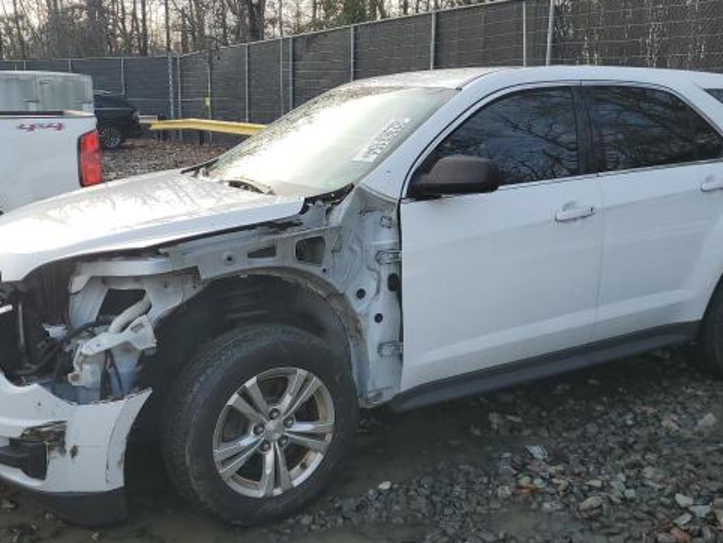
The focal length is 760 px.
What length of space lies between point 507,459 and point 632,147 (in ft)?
5.68

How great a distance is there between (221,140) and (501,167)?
16965 millimetres

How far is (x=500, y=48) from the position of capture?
34.8ft

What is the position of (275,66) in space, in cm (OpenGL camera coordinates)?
(-186, 441, -1670)

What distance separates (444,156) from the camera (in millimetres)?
3361

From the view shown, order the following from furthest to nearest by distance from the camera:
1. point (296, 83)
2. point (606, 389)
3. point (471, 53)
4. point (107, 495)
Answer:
point (296, 83) > point (471, 53) > point (606, 389) > point (107, 495)

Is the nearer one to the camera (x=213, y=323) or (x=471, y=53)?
(x=213, y=323)

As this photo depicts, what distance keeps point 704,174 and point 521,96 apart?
4.06 ft

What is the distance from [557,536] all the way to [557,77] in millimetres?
2180

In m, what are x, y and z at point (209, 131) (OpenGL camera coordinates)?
(-3.75, 3.45, -19.04)

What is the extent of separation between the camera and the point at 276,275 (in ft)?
10.2

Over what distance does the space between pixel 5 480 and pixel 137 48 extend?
126 feet

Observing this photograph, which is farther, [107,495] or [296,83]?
[296,83]

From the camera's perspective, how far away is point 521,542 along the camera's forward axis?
3011 millimetres

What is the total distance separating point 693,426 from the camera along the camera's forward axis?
4031mm

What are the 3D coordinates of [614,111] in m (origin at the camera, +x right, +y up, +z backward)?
(1.30, 0.82, -3.97)

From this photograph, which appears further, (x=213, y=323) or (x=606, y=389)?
(x=606, y=389)

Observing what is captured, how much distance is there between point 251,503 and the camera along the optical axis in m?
3.00

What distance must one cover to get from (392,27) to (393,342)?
411 inches

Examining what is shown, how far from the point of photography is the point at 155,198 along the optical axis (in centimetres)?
342

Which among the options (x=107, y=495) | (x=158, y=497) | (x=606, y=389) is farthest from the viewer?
(x=606, y=389)

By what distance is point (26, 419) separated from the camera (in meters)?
2.71

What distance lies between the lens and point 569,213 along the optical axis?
3651 mm
